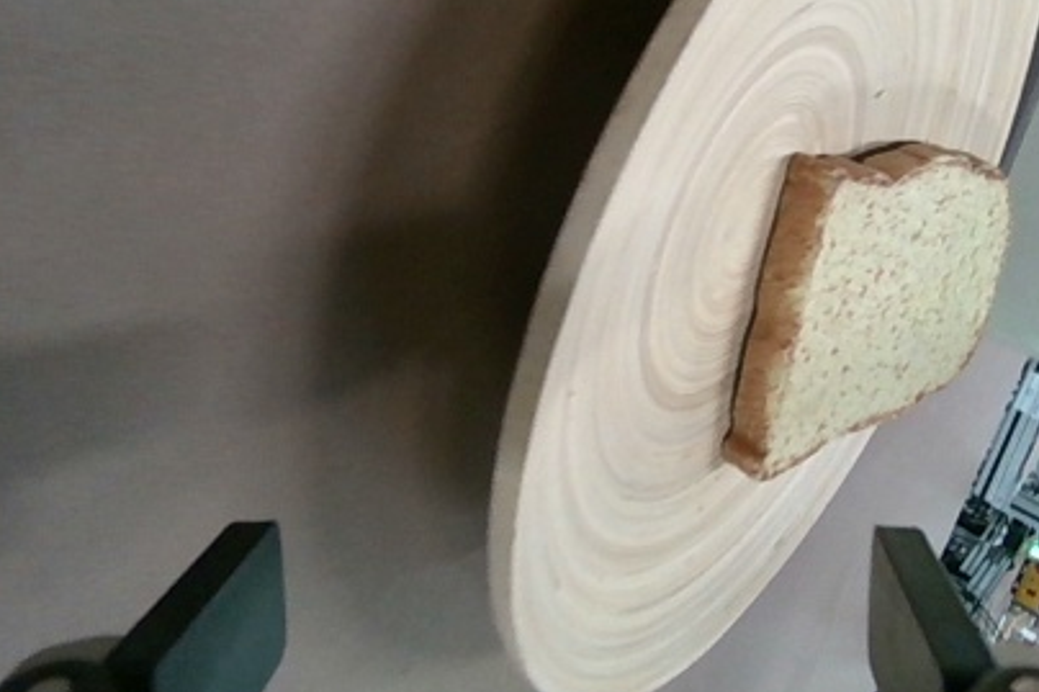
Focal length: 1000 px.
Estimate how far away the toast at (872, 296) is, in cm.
36.8
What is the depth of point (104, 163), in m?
0.145
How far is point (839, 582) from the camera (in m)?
0.761
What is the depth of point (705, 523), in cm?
34.7
